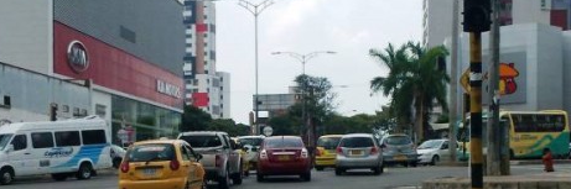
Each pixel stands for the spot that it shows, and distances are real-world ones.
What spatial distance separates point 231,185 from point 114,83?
46524 mm

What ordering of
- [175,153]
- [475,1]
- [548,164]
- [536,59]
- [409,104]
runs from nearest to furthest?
[475,1] < [175,153] < [548,164] < [409,104] < [536,59]

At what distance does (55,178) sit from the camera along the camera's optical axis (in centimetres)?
3665

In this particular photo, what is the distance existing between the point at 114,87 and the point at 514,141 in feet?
108

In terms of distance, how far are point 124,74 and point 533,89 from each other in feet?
112

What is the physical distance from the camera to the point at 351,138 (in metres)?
33.0

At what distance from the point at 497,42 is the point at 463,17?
14.5m

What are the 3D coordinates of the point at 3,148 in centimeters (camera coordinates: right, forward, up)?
(-1026, 3298, -198)

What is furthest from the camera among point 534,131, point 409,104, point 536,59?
point 536,59

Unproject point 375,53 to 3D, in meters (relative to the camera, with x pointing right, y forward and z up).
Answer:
(6.24, 64.34, 2.83)

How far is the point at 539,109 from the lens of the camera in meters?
79.1

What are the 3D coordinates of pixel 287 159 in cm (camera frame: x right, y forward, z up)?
(7, 2801, -199)

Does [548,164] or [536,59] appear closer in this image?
[548,164]

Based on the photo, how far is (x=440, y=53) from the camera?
2403 inches

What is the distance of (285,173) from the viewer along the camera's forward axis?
28308 millimetres

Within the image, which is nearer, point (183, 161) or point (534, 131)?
point (183, 161)

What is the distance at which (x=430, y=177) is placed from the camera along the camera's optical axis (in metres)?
29.1

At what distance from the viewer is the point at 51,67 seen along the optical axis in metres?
60.0

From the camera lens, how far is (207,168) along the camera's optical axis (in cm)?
2370

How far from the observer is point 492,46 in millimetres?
25072

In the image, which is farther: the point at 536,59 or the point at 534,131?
the point at 536,59

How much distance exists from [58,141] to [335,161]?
10.6 m

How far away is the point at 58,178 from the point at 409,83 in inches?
1279
